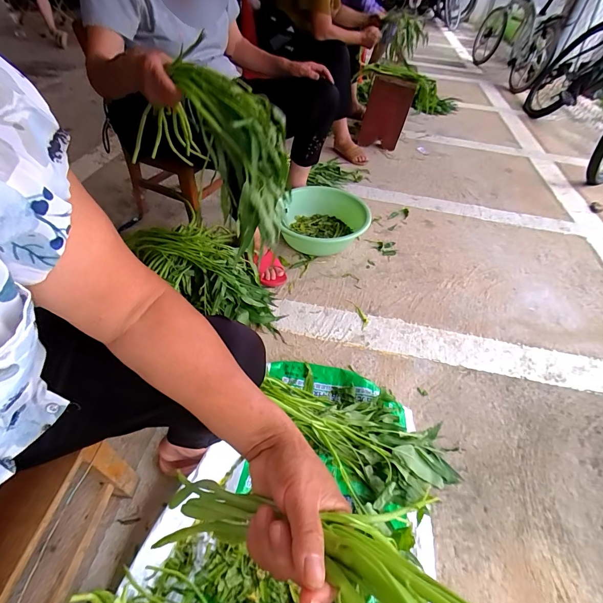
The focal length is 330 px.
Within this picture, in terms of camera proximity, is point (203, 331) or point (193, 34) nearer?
point (203, 331)

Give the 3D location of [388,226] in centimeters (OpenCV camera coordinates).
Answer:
(34.8, -30.1, 133.0)

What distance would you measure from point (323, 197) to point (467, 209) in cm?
65.5

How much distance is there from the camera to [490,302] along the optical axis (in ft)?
3.53

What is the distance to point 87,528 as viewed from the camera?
0.53m

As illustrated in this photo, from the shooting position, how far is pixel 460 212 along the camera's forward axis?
1423 millimetres

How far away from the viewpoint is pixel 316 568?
20.8 centimetres

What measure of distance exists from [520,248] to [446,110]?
1342mm

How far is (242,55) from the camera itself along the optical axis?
1155 mm

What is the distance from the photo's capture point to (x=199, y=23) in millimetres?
990

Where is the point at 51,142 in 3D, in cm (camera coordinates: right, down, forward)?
(-15.6, -10.0, 20.7)

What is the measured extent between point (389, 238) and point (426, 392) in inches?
24.93

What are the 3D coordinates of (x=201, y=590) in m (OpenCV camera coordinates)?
(-0.167, 0.485, 0.555)

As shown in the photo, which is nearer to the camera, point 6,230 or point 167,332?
point 6,230

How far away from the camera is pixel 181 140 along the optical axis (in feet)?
2.57

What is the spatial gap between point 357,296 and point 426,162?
1076mm

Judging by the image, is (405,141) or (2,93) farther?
(405,141)

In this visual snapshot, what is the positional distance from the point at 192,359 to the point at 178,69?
0.55m

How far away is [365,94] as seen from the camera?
195.7 centimetres

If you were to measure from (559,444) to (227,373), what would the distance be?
0.87 m

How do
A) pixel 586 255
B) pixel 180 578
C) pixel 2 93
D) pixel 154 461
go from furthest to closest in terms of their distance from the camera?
pixel 586 255
pixel 154 461
pixel 180 578
pixel 2 93

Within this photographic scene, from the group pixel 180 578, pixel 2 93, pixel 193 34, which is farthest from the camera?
pixel 193 34

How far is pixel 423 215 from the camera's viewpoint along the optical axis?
1401mm
